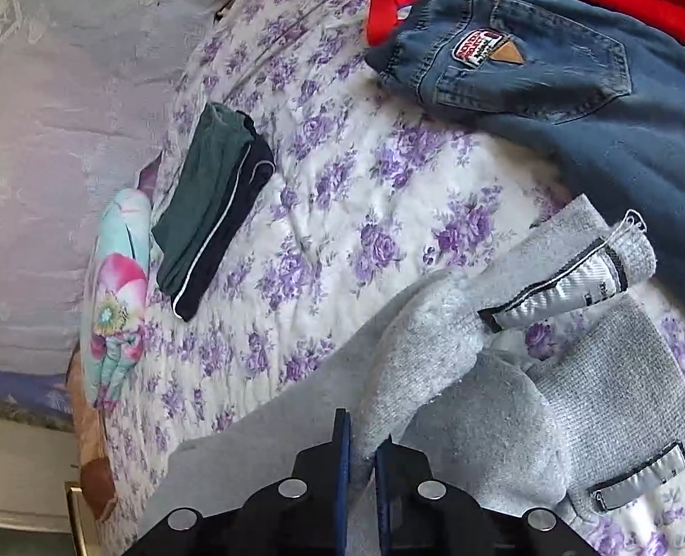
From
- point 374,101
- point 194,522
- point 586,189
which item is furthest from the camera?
point 374,101

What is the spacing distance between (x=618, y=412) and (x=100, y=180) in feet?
3.363

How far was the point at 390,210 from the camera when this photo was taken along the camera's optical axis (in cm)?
25.7

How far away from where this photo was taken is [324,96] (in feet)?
1.243

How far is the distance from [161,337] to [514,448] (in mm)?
600

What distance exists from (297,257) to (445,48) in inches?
8.71

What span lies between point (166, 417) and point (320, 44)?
60.3cm

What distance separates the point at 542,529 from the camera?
50 mm

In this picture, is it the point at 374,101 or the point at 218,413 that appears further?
the point at 218,413

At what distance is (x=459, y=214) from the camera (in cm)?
21.4

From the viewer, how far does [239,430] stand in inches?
11.19

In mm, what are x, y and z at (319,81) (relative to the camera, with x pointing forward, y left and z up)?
(402, 31, 252)

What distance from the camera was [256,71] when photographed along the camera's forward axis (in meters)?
0.534

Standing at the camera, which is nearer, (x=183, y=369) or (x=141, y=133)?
(x=183, y=369)

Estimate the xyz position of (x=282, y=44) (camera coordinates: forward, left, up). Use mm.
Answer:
(494, 102, 393)

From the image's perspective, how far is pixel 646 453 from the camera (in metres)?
0.087

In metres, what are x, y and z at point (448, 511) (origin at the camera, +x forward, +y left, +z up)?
(0.061, -0.022, -0.049)

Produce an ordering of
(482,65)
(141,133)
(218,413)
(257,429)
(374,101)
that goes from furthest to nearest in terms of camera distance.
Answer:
(141,133) > (218,413) > (374,101) > (257,429) > (482,65)

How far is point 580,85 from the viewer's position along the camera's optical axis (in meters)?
0.142

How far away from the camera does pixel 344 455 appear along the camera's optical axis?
3.56 inches

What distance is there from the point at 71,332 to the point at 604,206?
142.5cm

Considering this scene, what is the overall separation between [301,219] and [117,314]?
0.478 m

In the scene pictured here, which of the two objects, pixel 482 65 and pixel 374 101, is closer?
pixel 482 65
